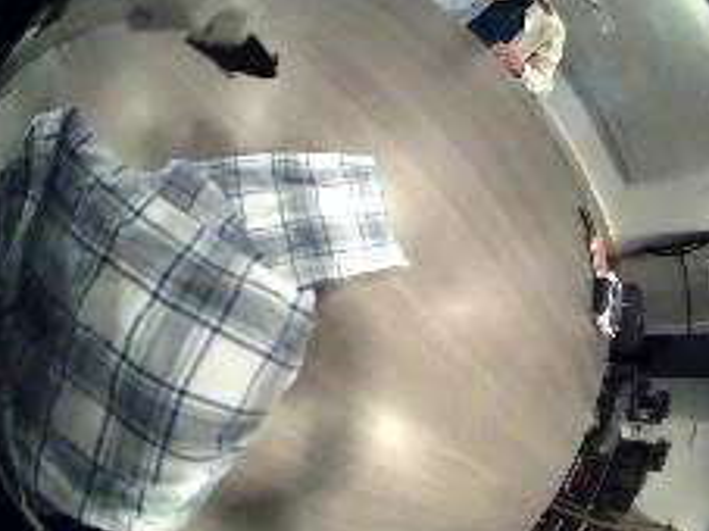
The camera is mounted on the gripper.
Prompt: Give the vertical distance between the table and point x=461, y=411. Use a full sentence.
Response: Measured up from the table, point x=461, y=411 is at 0 millimeters.

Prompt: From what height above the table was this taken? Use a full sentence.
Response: The camera is 199 millimeters above the table.

